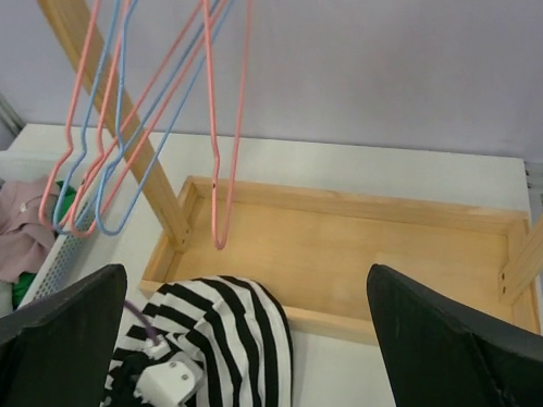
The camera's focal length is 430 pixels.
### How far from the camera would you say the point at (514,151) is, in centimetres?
80.1 cm.

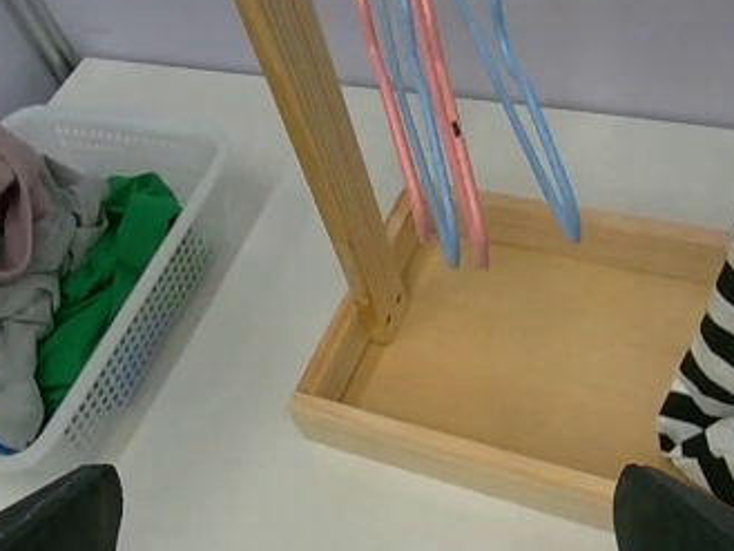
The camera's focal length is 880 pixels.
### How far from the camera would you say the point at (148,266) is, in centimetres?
68.9 cm.

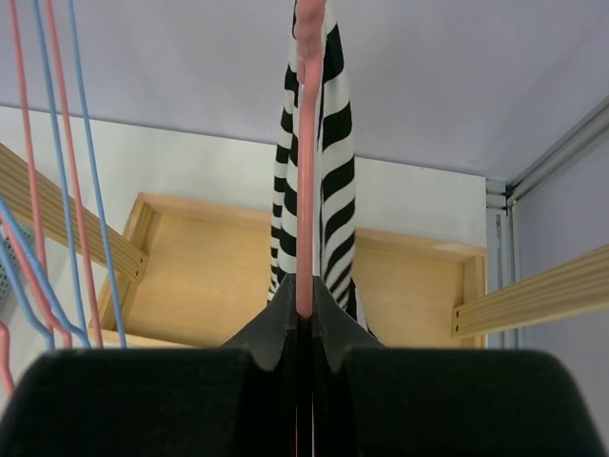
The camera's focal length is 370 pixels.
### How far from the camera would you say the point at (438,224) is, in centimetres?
66.0 cm.

